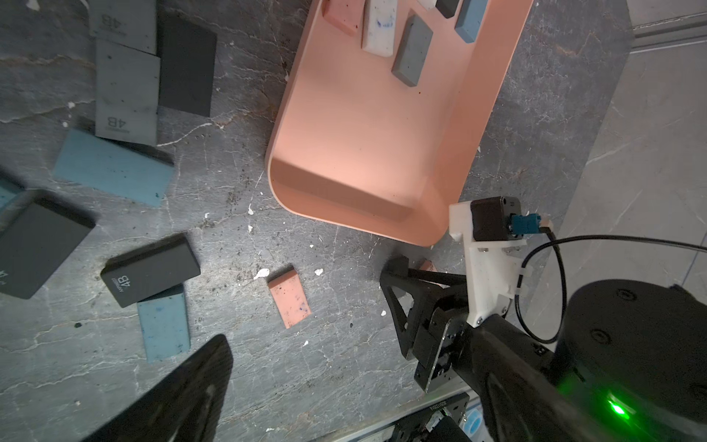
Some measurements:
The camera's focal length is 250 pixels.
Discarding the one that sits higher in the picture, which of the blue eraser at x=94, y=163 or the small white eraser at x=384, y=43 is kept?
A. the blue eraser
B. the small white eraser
A. the blue eraser
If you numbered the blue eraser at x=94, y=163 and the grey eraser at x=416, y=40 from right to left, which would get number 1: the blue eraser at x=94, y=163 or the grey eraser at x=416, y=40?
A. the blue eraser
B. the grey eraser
B. the grey eraser
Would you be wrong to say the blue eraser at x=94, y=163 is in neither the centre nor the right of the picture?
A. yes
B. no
B. no
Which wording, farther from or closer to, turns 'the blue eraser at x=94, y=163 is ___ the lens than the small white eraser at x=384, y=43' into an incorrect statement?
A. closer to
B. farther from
B. farther from
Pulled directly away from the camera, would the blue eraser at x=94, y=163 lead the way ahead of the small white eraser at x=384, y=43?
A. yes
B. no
B. no
